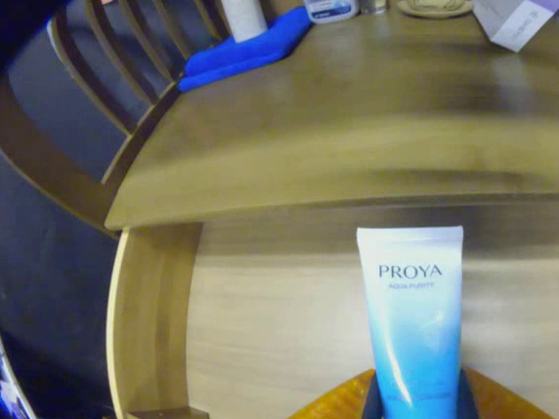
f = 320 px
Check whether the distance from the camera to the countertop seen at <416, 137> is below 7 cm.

Nope

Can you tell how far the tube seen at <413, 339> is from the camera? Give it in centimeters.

9.4

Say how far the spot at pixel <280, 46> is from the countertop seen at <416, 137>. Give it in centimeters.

21.7

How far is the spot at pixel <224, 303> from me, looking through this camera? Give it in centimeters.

30.0

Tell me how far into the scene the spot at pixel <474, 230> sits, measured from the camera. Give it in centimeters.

22.1

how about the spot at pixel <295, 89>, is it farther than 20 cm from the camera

Yep

